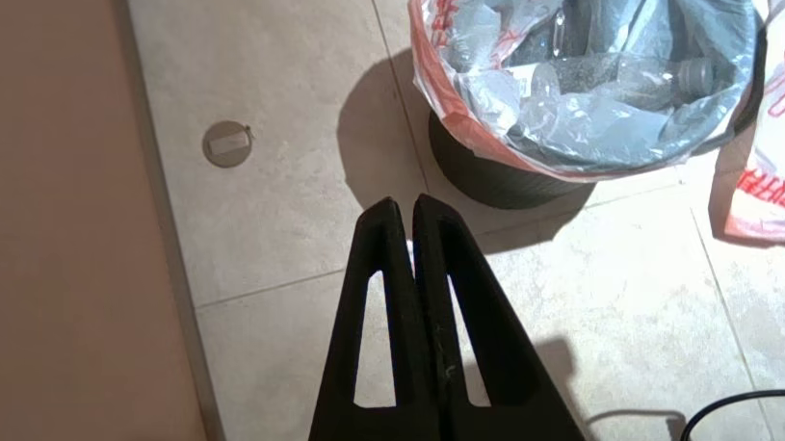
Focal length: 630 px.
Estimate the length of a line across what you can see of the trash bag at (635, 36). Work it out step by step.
True span ≈ 27.8 cm
Endpoints: (411, 36), (757, 36)
Span in the image = 757 − 411 = 346 px
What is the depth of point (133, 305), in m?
0.530
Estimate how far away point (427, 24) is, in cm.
48.7
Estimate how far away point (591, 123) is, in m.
0.485
